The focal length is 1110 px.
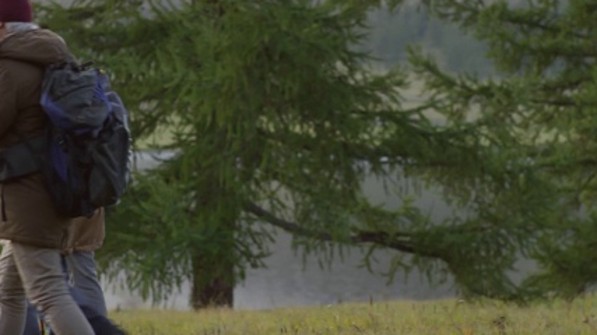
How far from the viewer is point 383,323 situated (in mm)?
8836

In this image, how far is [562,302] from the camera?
48.6 ft

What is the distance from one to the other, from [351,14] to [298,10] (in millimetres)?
744

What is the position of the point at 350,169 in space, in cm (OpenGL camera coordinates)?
(66, -3, -1418)

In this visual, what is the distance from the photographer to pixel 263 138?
13580 millimetres

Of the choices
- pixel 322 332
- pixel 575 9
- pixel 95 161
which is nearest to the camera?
pixel 95 161

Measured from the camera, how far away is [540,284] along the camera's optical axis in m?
18.5

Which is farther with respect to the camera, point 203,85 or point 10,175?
point 203,85

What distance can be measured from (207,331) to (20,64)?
3.76m

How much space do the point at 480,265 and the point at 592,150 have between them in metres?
4.59

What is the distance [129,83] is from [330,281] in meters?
59.2

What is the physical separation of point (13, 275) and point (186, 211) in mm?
8267

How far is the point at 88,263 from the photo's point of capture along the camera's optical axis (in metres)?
6.06

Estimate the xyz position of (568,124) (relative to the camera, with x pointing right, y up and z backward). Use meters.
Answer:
(4.58, 0.72, -18.76)

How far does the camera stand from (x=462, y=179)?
14776 millimetres

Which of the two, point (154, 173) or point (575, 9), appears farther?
point (575, 9)

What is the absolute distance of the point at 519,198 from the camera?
1463 centimetres

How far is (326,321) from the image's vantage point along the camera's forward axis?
9211 millimetres

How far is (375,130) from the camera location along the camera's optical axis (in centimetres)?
1432

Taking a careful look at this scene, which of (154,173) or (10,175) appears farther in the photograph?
(154,173)

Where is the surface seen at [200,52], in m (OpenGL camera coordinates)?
(-1.13, 1.33, -12.80)

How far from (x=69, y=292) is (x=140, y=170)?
28.3 ft

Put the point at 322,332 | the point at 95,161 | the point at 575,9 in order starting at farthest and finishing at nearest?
the point at 575,9 > the point at 322,332 > the point at 95,161
